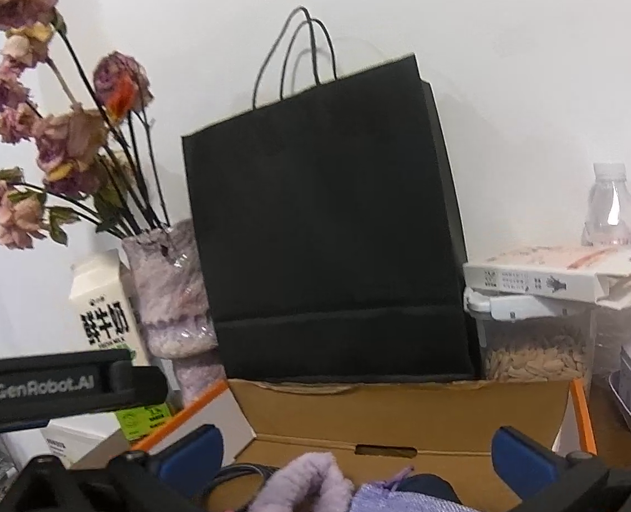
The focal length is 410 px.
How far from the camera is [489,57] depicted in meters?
0.364

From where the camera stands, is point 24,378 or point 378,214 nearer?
point 24,378

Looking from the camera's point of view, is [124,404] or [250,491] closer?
[124,404]

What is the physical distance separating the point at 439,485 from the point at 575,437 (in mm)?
99

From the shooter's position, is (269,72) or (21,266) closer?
(269,72)

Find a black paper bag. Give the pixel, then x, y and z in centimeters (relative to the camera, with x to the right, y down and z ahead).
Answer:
(330,231), at (1.2, -2.0, 35.0)

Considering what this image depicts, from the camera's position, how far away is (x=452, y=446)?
302 mm

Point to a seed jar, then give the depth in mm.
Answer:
(535,348), 308 mm

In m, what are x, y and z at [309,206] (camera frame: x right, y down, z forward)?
(-0.005, -0.042, 0.354)

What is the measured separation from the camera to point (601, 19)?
29.9 cm

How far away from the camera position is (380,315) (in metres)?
0.342

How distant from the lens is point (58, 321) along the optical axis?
30.84 inches

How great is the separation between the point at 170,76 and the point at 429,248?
451 millimetres

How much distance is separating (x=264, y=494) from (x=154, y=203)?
37.5 cm

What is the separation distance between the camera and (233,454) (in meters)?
0.370

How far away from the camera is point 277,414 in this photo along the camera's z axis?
38.1 cm

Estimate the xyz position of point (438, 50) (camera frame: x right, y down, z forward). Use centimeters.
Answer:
(12.0, -22.2, 38.4)

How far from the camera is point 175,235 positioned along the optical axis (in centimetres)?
43.1

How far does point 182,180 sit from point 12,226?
0.245m
